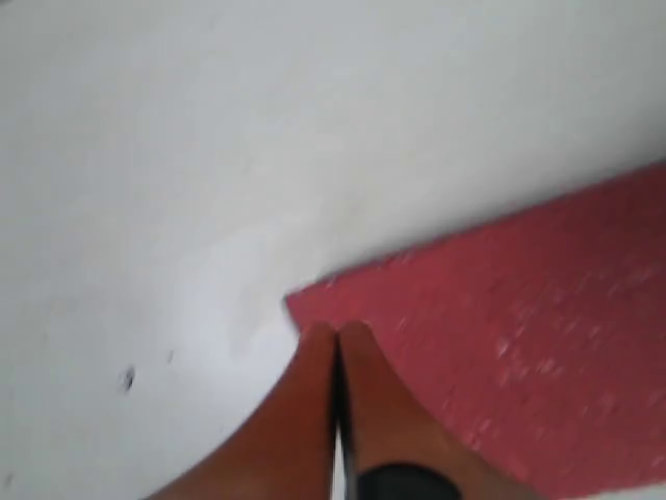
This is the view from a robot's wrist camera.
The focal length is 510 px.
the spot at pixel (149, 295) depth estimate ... 30.4 cm.
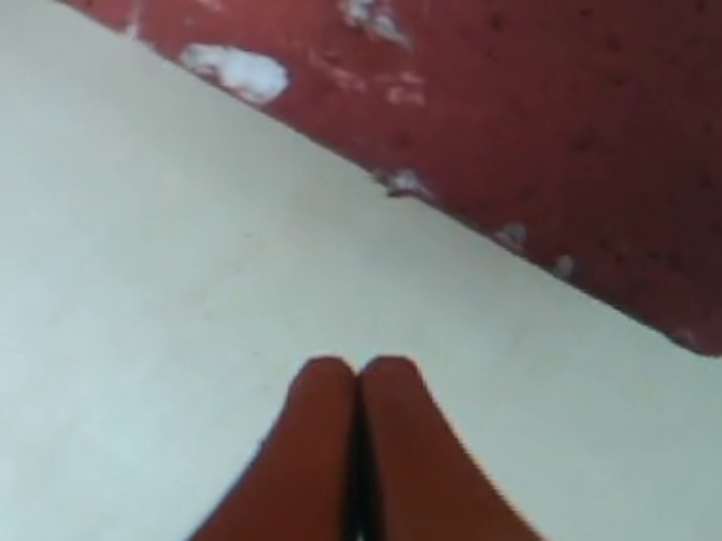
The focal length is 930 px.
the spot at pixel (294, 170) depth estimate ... 18.4 cm.
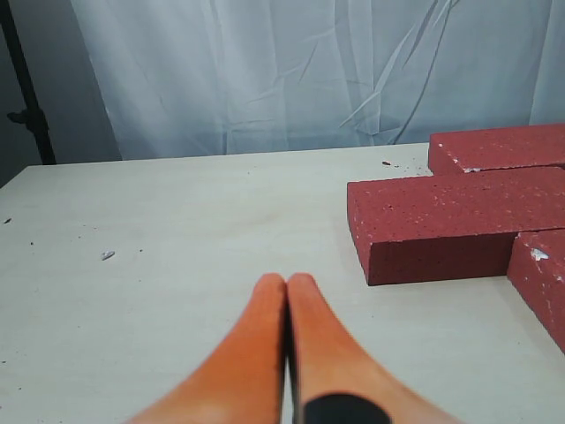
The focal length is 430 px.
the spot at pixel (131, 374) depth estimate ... 34.3 cm.
